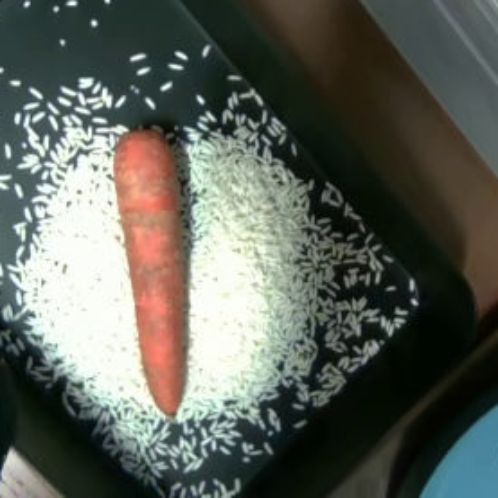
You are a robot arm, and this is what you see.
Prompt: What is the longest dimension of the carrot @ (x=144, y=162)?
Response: 131 millimeters.

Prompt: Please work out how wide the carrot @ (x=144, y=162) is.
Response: 24 millimeters.

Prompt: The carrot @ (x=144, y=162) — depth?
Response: 253 millimeters.

